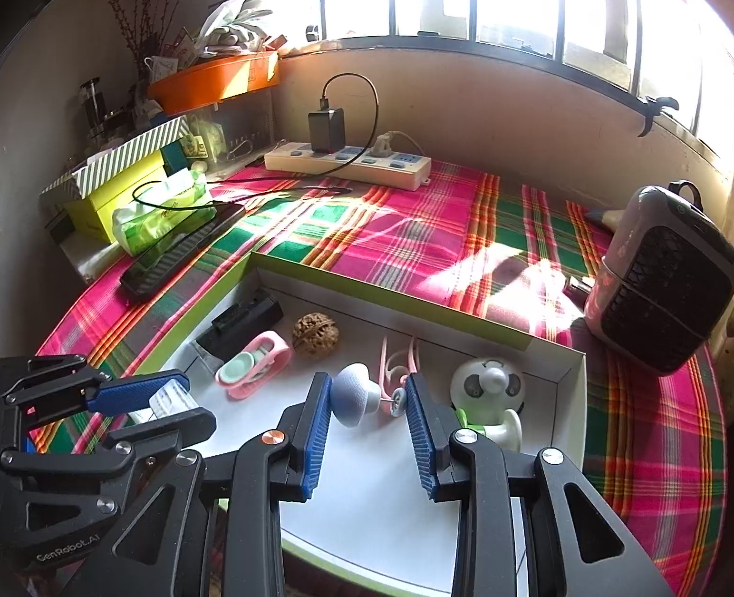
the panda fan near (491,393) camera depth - 140 mm
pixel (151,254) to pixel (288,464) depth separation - 192 mm
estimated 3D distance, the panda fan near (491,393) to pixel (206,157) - 574 mm
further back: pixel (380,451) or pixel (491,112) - pixel (491,112)
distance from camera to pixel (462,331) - 167 mm
